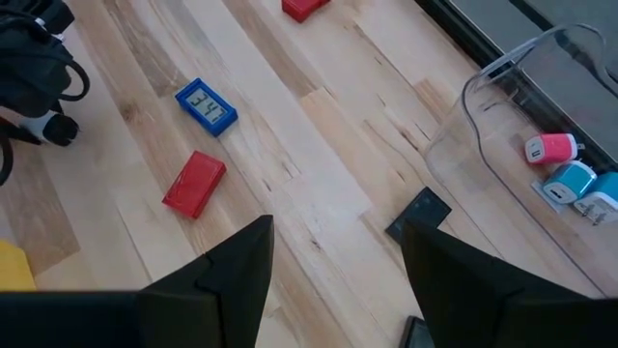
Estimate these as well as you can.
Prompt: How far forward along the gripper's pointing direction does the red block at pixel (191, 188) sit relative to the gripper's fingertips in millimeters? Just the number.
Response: 186

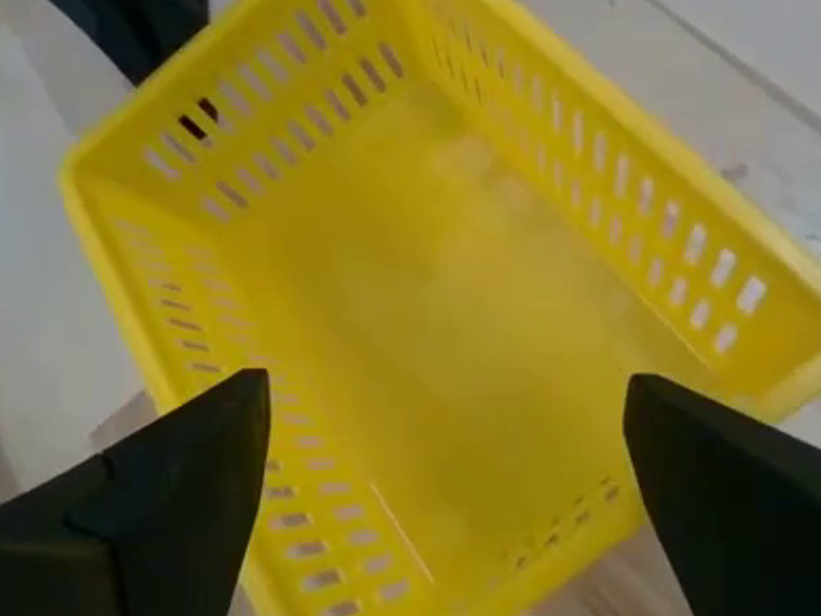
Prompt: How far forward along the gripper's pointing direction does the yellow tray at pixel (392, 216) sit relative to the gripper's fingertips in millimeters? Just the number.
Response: 106

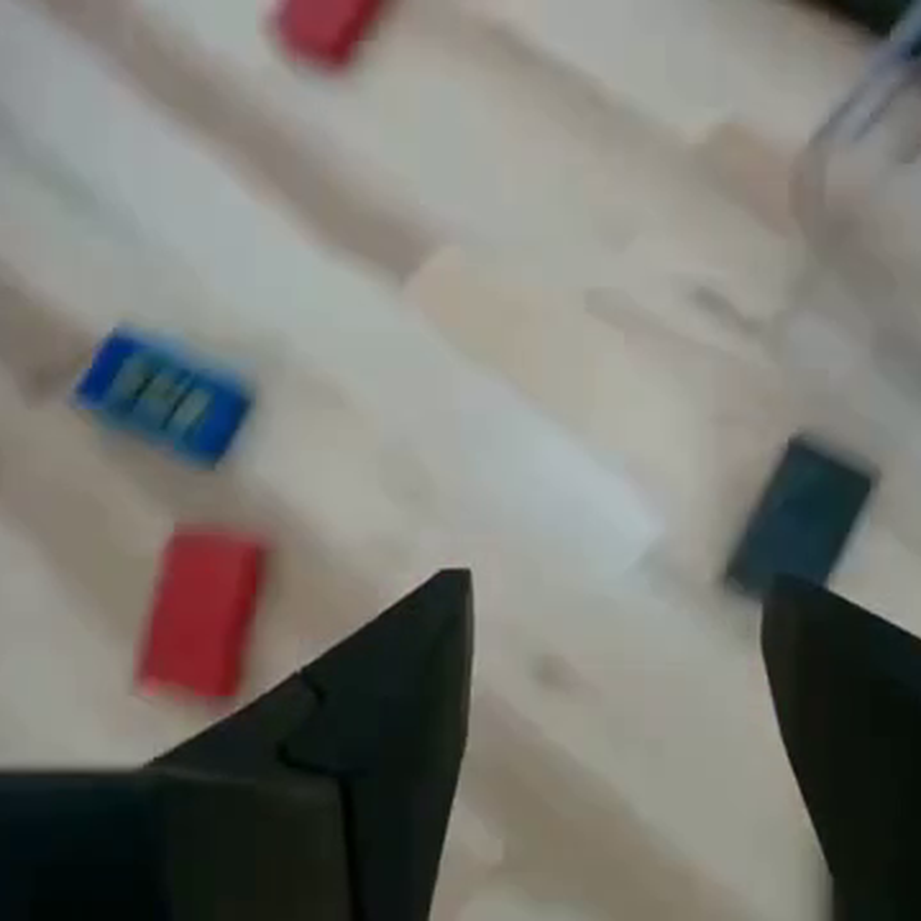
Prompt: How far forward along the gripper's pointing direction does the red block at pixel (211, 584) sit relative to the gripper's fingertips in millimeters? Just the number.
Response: 180

